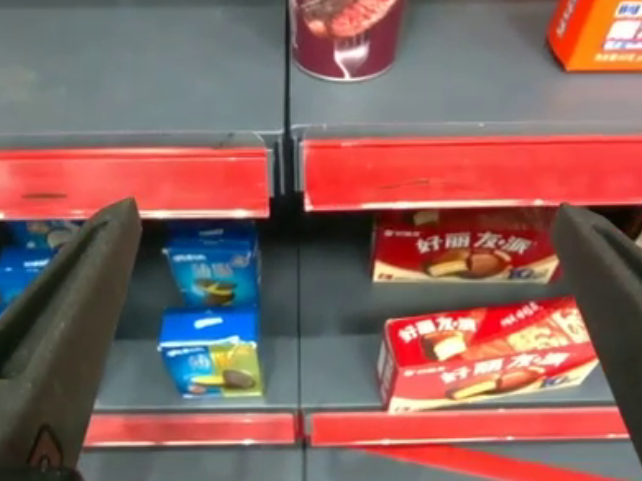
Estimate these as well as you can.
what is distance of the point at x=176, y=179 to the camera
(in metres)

Approx. 0.284 m.

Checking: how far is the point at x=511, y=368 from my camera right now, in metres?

Approx. 0.543 m.

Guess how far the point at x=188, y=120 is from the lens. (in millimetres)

Approx. 286 mm.

